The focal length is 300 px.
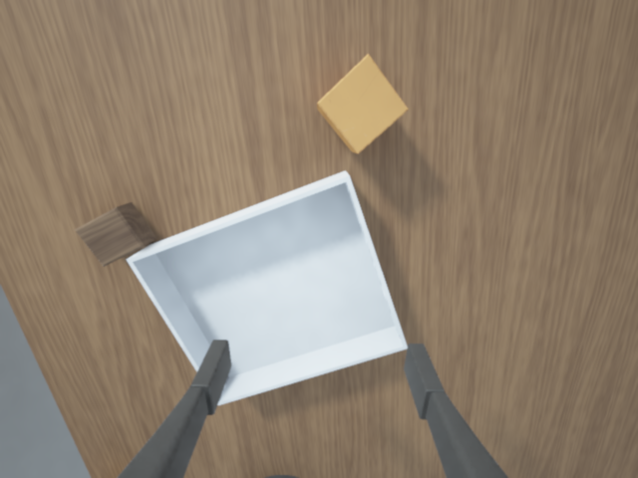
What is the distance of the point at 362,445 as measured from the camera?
0.294 metres

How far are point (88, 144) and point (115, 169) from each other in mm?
22

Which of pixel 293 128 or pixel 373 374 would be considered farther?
pixel 373 374

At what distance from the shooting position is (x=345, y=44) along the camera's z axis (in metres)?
0.184

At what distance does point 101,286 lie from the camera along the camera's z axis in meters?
0.237

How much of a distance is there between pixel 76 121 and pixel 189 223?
97 millimetres

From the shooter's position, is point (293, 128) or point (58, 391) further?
point (58, 391)

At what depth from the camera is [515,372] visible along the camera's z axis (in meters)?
0.265

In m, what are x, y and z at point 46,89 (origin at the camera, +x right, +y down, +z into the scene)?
(-0.177, -0.097, 0.192)

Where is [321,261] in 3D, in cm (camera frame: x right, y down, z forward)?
(0.2, 1.7, 22.7)

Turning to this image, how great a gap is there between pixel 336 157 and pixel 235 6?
0.353 feet

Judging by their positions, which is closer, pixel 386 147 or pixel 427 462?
pixel 386 147

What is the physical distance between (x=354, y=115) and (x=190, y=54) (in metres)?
0.113

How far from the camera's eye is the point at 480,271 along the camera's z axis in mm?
234

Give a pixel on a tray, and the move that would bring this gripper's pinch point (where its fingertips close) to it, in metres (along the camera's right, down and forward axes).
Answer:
[276, 289], offset (-0.033, -0.018, 0.087)

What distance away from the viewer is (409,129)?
0.200m

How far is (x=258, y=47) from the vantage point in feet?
0.606

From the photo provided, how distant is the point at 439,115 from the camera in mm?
197

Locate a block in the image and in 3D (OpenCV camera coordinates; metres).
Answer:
(361, 106), at (0.023, -0.073, 0.162)
